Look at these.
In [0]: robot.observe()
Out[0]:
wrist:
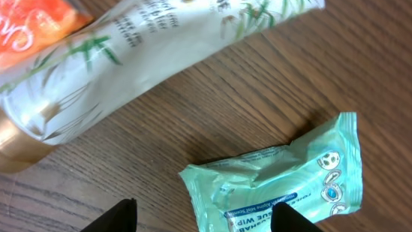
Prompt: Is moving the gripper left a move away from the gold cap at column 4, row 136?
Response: No

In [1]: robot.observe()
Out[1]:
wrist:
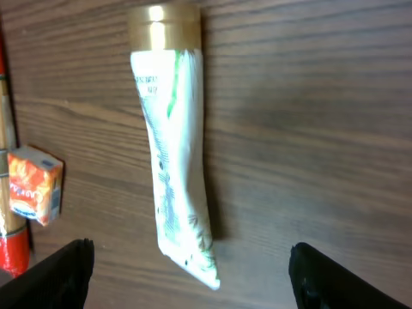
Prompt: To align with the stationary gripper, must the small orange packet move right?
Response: Yes

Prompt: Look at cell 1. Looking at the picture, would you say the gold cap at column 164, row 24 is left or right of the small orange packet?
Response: Right

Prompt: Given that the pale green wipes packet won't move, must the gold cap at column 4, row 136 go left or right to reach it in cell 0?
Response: Right

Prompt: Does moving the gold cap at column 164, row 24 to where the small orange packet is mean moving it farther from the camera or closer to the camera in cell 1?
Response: Farther

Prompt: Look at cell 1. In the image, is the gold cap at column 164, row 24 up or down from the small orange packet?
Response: Up

